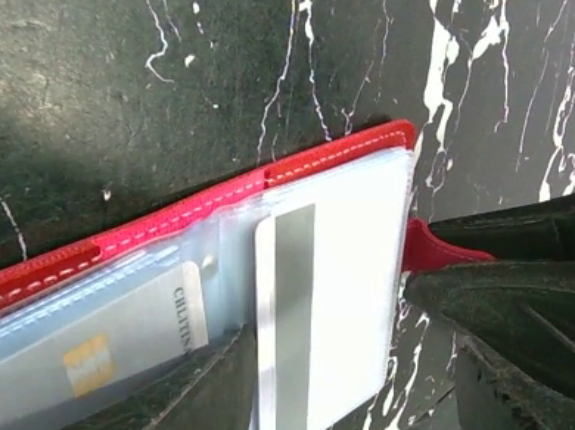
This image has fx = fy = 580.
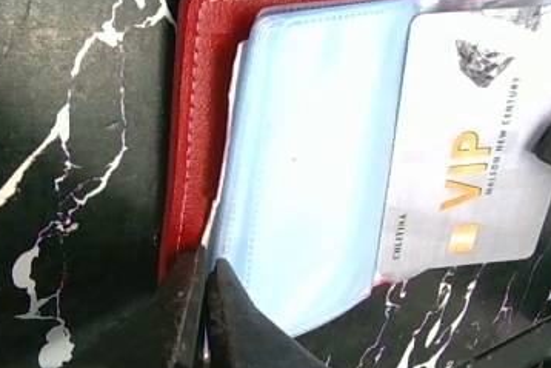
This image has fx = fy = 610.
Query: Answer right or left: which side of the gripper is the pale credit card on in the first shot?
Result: left
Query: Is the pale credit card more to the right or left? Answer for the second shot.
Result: right
